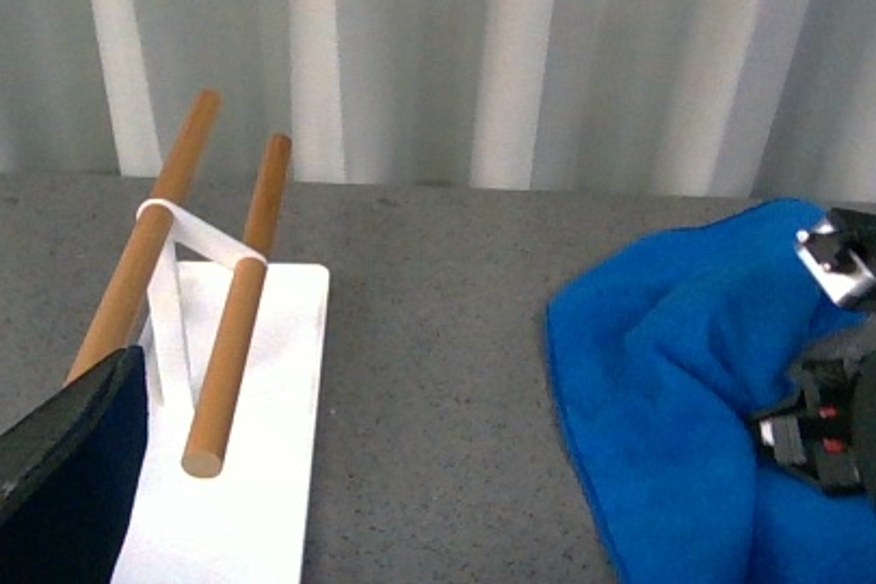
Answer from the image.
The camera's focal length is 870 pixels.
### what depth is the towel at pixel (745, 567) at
37.9 centimetres

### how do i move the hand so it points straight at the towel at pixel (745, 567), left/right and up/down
13.8 centimetres right, 25.9 centimetres down

